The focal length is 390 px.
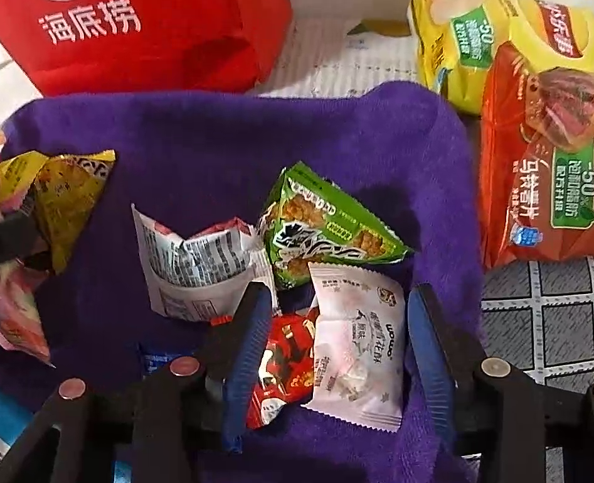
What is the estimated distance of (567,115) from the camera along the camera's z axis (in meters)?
0.15

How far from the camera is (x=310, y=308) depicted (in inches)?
6.93

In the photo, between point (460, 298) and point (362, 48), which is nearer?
point (460, 298)

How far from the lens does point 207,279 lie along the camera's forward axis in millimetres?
170

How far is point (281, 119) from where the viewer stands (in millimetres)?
217

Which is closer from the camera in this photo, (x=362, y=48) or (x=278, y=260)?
(x=278, y=260)

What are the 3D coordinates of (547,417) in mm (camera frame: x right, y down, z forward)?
(51, 40, 64)

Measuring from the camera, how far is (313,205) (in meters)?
0.16

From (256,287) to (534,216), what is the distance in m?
0.14

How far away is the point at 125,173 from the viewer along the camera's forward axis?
246 mm

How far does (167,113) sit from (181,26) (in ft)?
0.19

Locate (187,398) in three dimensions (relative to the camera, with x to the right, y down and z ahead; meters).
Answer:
(-0.023, 0.033, 0.074)

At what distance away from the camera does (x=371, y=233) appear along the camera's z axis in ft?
0.56

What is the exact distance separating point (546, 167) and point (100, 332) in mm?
262

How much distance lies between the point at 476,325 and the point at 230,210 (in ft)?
0.48

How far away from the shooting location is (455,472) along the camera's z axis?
0.483ft

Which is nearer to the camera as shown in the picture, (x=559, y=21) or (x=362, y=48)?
(x=559, y=21)

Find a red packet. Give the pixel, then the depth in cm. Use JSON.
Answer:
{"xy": [285, 363], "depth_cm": 16.8}
